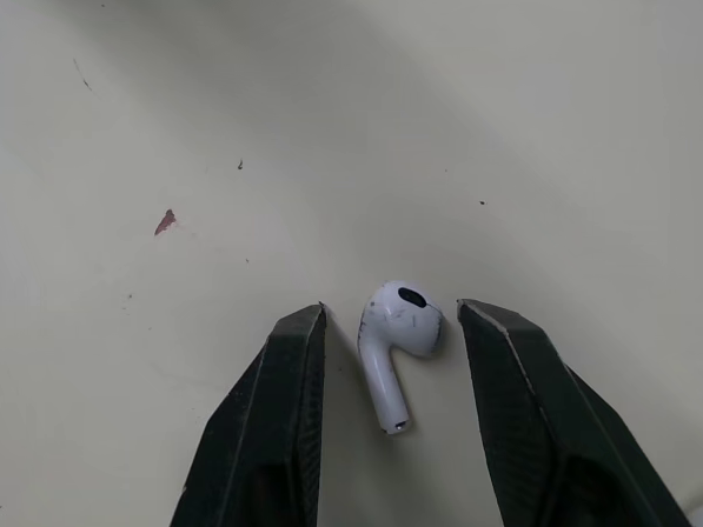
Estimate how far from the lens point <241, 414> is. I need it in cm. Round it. 7 centimeters
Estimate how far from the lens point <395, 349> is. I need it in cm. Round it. 10 centimeters
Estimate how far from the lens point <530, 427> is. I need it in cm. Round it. 6 centimeters
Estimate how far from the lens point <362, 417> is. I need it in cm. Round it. 10 centimeters
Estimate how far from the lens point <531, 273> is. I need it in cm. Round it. 11 centimeters
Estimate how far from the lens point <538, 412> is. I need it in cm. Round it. 6 centimeters
